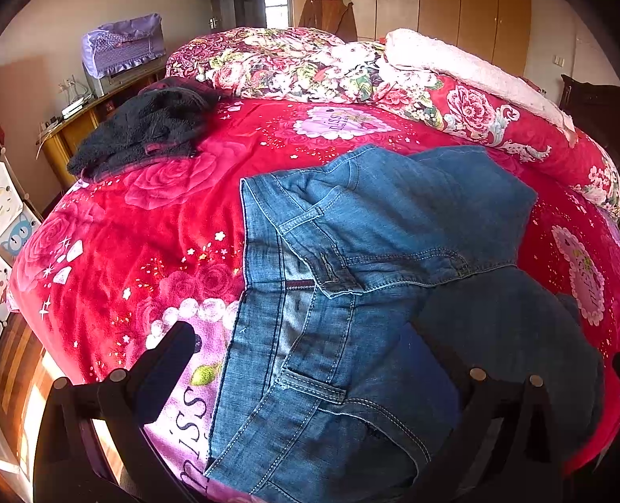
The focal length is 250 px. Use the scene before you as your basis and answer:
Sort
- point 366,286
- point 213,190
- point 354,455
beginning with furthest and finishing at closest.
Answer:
1. point 213,190
2. point 366,286
3. point 354,455

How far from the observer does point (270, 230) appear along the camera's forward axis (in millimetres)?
275

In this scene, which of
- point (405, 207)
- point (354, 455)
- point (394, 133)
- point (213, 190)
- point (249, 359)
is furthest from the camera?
point (394, 133)

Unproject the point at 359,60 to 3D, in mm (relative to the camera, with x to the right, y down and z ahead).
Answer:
(129, -468, 459)

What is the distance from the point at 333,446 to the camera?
12.6 centimetres

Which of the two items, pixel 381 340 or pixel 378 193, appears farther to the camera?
pixel 378 193

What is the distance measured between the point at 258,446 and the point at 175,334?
11.5 cm

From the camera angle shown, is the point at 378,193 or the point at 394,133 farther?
the point at 394,133

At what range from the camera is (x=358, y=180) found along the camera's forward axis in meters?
0.304

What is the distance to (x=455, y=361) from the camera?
7.3 cm

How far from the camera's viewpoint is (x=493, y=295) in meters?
0.194

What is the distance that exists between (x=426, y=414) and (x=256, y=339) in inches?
5.77

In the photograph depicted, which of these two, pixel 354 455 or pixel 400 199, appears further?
pixel 400 199

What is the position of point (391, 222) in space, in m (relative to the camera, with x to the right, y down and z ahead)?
(0.086, -0.031, 0.249)

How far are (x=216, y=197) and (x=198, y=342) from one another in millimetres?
203

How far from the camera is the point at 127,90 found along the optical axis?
102.2 centimetres

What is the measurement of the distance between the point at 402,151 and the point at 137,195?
47.4 centimetres

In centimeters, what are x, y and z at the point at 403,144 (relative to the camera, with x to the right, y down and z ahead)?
(18.3, -20.8, 42.1)

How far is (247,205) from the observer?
0.979 feet

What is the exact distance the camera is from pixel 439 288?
0.702 feet

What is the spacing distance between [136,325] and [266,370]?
143 millimetres

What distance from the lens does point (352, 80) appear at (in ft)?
1.574

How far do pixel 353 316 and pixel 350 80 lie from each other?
0.547 meters
